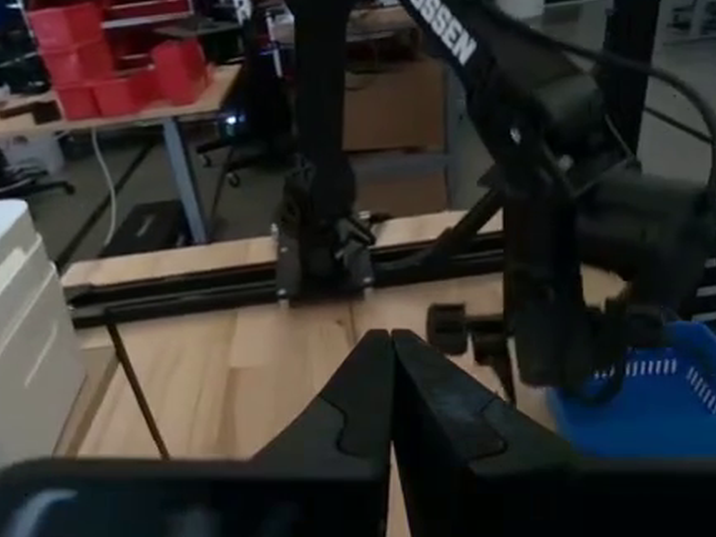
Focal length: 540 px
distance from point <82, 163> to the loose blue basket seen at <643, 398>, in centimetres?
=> 418.0 centimetres
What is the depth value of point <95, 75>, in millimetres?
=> I'd estimate 1947 millimetres.
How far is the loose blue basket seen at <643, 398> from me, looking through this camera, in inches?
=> It's about 19.2 inches away.
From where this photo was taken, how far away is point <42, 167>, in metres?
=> It's 3.524 metres away.
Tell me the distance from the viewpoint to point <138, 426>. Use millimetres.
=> Roughly 525 millimetres from the viewpoint.
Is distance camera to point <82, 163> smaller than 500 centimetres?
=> Yep.
